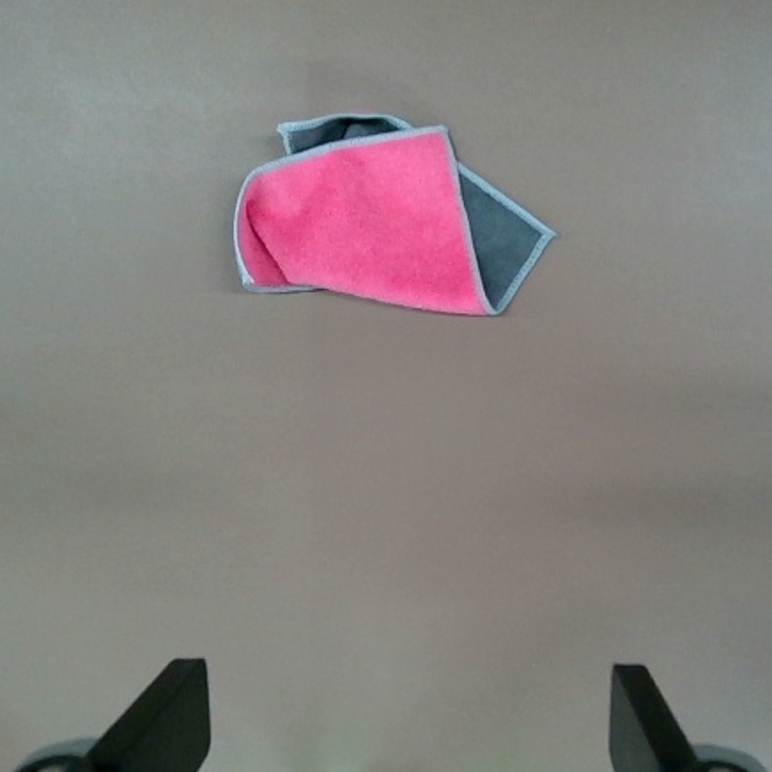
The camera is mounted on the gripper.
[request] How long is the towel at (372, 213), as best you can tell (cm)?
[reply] 23.4 cm
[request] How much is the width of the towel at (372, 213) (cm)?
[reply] 13.2 cm
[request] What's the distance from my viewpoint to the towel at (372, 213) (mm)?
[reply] 517 mm
